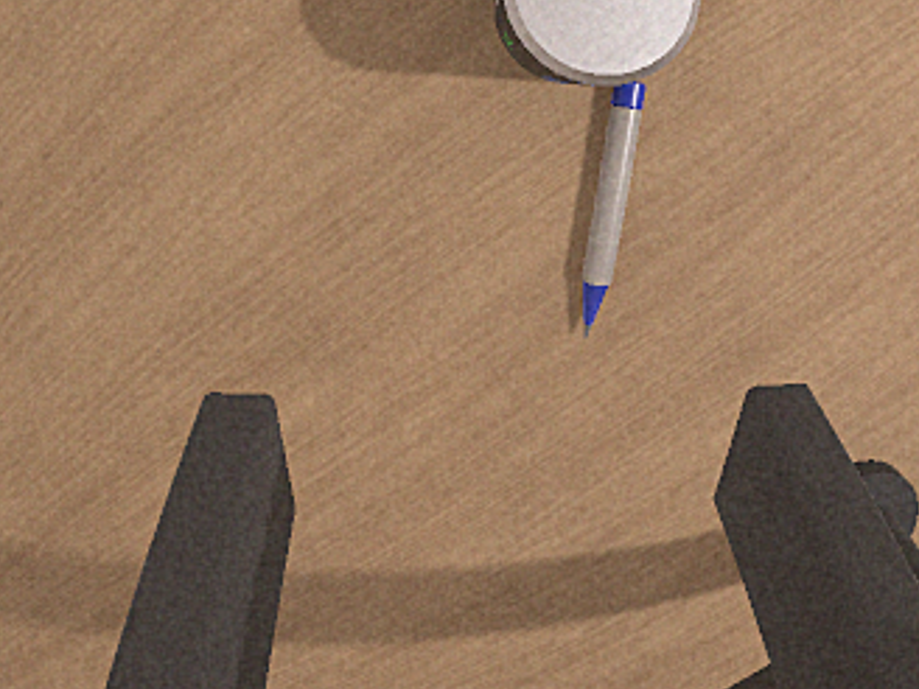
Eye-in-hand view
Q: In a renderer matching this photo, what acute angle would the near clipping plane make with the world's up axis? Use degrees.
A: 70
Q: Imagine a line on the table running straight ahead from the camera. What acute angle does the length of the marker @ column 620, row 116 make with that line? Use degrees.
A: 5
